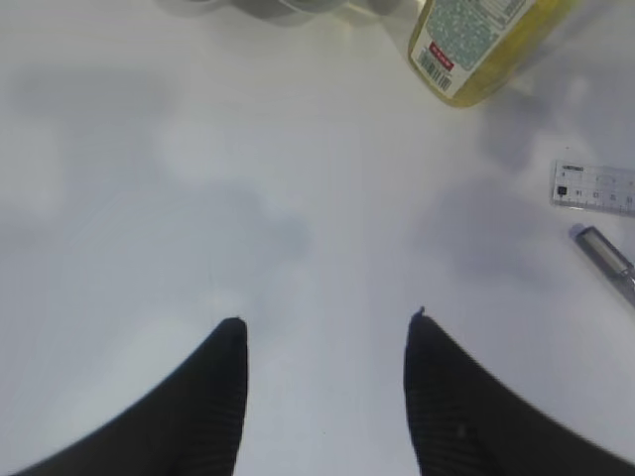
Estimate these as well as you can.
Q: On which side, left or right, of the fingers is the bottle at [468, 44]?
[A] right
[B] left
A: A
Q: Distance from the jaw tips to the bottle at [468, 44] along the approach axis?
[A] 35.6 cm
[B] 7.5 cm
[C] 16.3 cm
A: C
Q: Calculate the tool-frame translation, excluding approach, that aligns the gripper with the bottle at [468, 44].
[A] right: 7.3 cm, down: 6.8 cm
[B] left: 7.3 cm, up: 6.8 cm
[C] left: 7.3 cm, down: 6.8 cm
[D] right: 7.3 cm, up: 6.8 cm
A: D
